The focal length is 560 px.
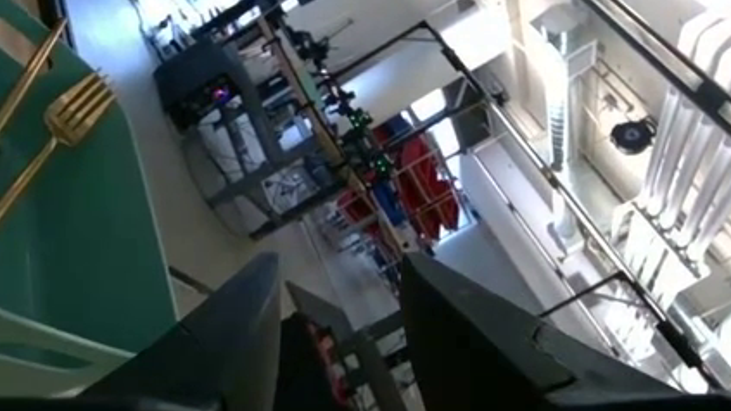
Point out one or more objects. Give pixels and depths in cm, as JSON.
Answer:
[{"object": "green tray", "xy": [59, 263], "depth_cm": 30.5}, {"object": "gold fork", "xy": [73, 109], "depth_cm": 32.2}]

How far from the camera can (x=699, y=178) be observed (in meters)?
3.275

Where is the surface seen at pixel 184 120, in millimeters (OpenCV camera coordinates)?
(-1185, -558, 3563)

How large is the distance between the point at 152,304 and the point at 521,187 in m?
4.472

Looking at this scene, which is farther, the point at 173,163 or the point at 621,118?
the point at 621,118

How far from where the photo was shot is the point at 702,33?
2620 millimetres

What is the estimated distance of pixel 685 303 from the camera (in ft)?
12.875

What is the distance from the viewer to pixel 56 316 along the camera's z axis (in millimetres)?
287

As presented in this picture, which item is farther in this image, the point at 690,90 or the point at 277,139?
the point at 277,139

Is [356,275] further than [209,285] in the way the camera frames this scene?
Yes

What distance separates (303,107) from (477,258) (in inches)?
76.54

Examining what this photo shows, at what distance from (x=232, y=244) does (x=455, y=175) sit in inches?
77.62

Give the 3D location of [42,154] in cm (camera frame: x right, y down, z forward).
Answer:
(-17.8, -2.8, 29.1)

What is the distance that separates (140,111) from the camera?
3098mm

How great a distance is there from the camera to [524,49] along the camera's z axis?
4.319m

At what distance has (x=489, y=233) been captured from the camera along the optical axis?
4555mm

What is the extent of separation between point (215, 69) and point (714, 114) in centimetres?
267.9

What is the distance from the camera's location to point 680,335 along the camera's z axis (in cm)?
379.6
